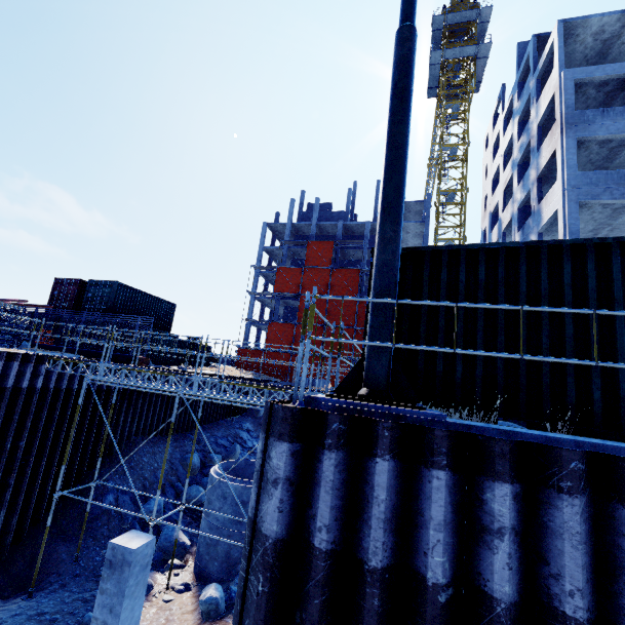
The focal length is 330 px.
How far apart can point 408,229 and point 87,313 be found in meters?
40.6

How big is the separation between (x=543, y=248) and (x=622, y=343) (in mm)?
1488

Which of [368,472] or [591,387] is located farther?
[591,387]

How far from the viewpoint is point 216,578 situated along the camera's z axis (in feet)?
36.7

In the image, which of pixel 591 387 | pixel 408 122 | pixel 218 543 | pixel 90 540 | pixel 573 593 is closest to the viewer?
pixel 573 593

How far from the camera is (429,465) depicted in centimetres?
299

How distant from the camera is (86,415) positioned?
14.4m

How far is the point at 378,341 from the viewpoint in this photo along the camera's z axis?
4.04 metres

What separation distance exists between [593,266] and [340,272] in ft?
132

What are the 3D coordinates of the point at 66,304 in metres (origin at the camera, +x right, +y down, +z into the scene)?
(-16.83, -0.54, 22.24)

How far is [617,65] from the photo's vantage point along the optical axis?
19373mm

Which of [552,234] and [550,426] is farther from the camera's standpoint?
[552,234]

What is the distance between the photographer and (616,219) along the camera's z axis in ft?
66.1

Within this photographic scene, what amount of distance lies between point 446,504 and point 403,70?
221 inches

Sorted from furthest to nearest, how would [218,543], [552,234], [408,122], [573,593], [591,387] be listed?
1. [552,234]
2. [218,543]
3. [408,122]
4. [591,387]
5. [573,593]

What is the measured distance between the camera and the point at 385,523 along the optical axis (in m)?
2.96

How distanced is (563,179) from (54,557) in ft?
97.7

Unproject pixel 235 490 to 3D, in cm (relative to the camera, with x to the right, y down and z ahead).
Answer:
(-279, 642, 1175)

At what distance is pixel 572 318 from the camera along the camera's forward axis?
4272 mm

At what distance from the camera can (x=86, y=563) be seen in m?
12.0

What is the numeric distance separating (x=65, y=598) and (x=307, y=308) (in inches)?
546

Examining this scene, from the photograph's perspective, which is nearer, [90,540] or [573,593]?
[573,593]

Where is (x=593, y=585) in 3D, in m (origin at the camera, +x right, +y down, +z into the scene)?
(2.22, 2.16, 2.60)
